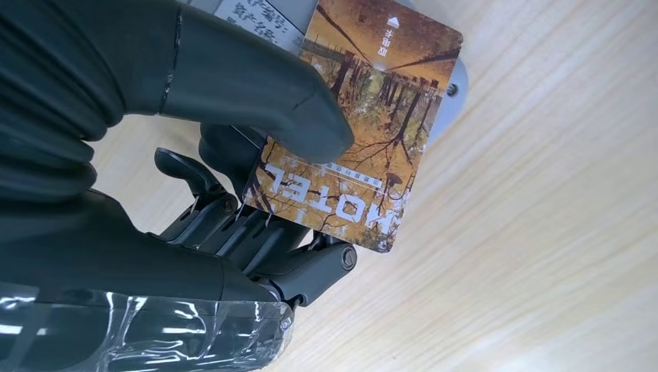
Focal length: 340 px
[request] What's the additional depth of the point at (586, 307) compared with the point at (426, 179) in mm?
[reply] 29 mm
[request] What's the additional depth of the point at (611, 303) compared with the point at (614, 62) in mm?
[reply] 56 mm
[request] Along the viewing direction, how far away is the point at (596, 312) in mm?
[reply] 215 mm
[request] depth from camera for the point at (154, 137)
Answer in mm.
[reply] 201 mm
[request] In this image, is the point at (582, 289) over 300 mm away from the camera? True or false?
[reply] False
